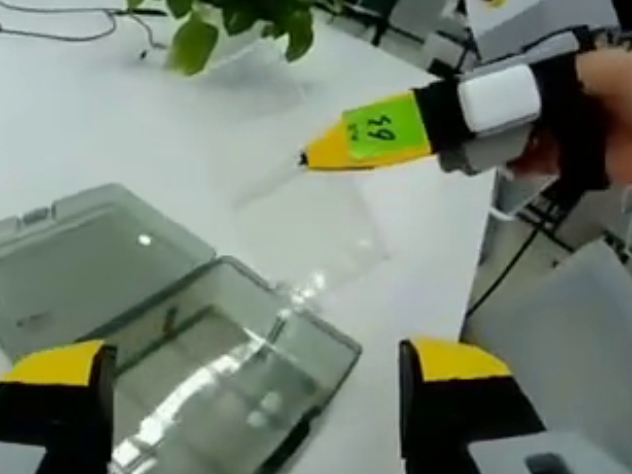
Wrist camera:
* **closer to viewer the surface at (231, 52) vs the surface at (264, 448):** the surface at (264, 448)
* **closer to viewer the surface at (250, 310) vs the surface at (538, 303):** the surface at (250, 310)
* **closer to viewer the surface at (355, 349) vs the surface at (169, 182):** the surface at (355, 349)
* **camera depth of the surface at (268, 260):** 0.38 metres
